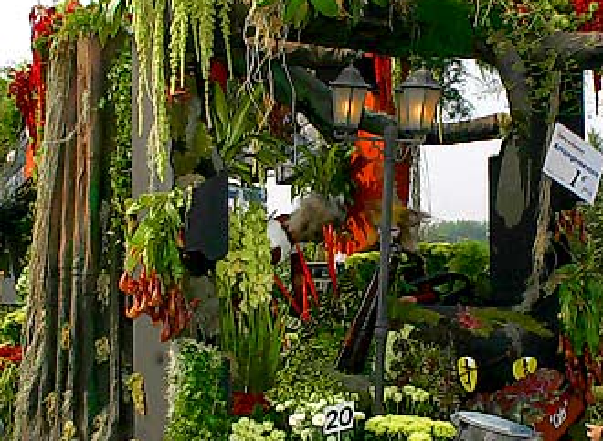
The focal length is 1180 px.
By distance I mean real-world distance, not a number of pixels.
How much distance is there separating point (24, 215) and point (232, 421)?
3499 mm

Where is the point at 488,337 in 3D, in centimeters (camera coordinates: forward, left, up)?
(736, -116, -73)

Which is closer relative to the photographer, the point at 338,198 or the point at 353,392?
the point at 353,392

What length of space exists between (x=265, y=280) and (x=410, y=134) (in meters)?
1.19

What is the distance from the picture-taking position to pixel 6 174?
8.49m

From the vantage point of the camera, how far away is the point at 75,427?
270 inches

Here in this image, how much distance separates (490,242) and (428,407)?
1.61 metres

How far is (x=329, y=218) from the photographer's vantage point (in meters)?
8.06

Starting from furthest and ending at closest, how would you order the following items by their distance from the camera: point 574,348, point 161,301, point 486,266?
1. point 486,266
2. point 574,348
3. point 161,301

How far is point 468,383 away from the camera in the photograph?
713 cm

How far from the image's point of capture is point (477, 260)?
9.11m

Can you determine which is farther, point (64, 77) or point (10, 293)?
point (10, 293)

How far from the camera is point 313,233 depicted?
796cm

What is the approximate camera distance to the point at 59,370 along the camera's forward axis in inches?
275

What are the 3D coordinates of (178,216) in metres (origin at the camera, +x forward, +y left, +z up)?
(6.09, 0.64, 0.02)

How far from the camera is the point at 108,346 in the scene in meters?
6.88

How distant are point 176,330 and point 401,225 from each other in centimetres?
288

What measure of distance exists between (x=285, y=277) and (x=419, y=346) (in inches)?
46.8

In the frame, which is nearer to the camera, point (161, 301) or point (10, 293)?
point (161, 301)

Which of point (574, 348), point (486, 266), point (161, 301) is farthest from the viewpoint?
point (486, 266)

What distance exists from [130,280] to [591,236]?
3.15 metres

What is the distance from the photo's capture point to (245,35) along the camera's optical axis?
6.33m

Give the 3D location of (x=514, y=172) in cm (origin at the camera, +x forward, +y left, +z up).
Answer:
(787, -139, 31)
